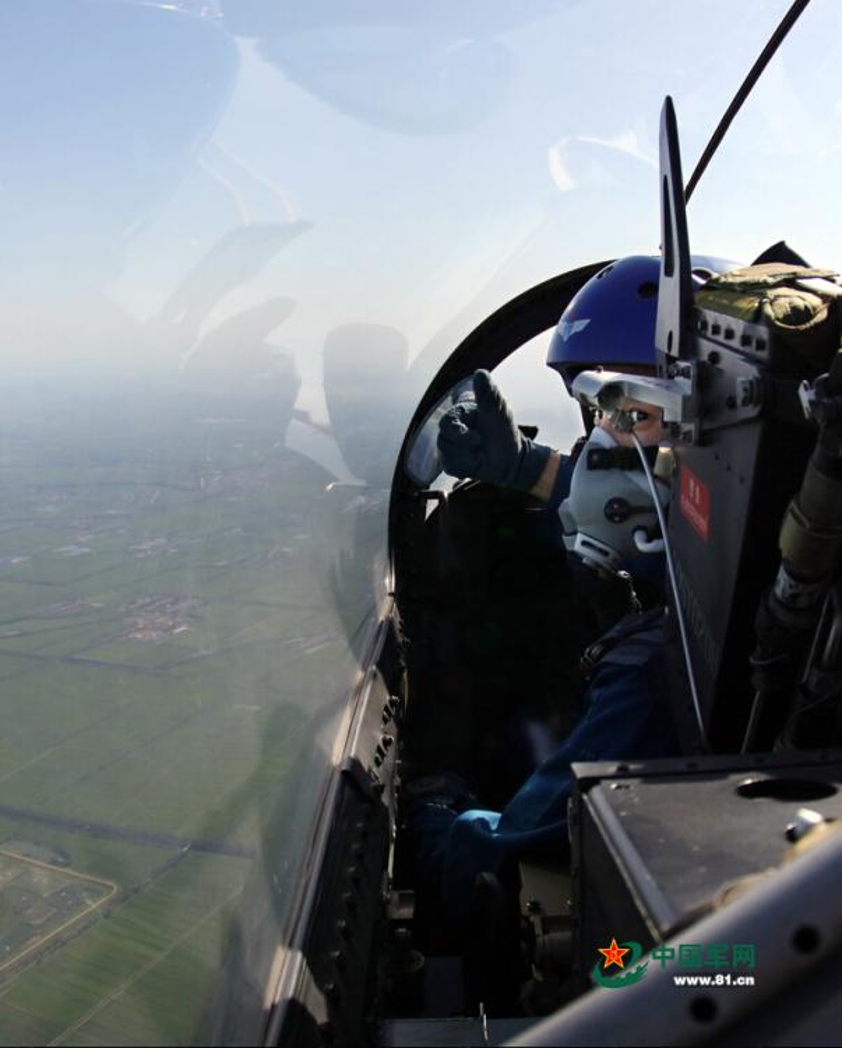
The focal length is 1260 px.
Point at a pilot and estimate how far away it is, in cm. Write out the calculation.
Pixel: (594, 541)
Edge pixels: (460, 921), (627, 262)
Span in the image = √((627 - 460)² + (921 - 262)²) = 680 px
Real span ≈ 93.7 cm
Distance = focal length · real span / span in the image = 1260 · 93.7 / 680 = 173.6 cm
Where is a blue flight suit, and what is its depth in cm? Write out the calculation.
Pixel: (549, 786)
Edge pixels: (421, 889), (661, 651)
Span in the image = √((661 - 421)² + (889 - 651)²) = 338 px
Real span ≈ 42.0 cm
Distance = focal length · real span / span in the image = 1260 · 42.0 / 338 = 156.6 cm
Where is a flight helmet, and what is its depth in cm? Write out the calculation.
Pixel: (617, 316)
Edge pixels: (549, 366), (700, 255)
Span in the image = √((700 - 549)² + (366 - 255)²) = 187 px
Real span ≈ 28.2 cm
Distance = focal length · real span / span in the image = 1260 · 28.2 / 187 = 190.0 cm
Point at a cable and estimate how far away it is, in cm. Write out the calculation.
Pixel: (675, 588)
Edge pixels: (633, 432), (708, 748)
Span in the image = √((708 - 633)² + (748 - 432)²) = 325 px
Real span ≈ 37.9 cm
Distance = focal length · real span / span in the image = 1260 · 37.9 / 325 = 146.9 cm
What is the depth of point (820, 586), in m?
1.187
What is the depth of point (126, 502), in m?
1.181
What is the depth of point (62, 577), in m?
1.178
